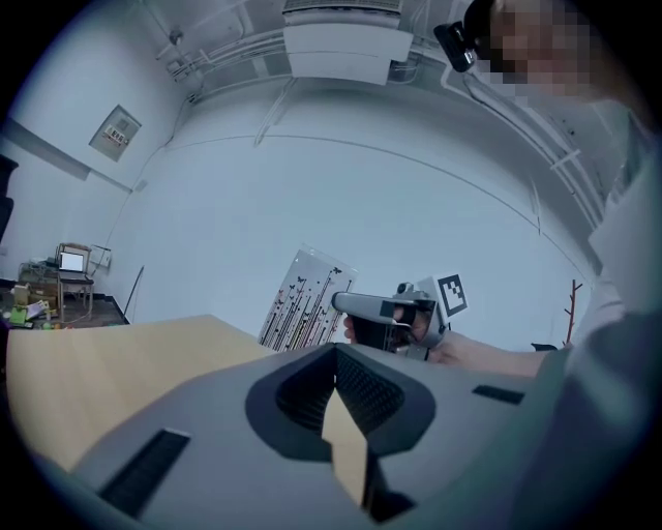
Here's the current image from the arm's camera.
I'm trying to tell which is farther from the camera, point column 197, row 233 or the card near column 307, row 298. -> point column 197, row 233
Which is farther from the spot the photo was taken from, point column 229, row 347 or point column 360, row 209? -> point column 360, row 209
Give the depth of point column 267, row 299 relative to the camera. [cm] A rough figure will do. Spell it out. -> eighty centimetres
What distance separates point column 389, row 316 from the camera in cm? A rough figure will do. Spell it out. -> eighteen centimetres
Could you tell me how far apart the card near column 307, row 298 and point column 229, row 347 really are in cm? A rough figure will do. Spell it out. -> sixty-seven centimetres
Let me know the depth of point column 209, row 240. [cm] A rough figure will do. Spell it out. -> eighty-seven centimetres
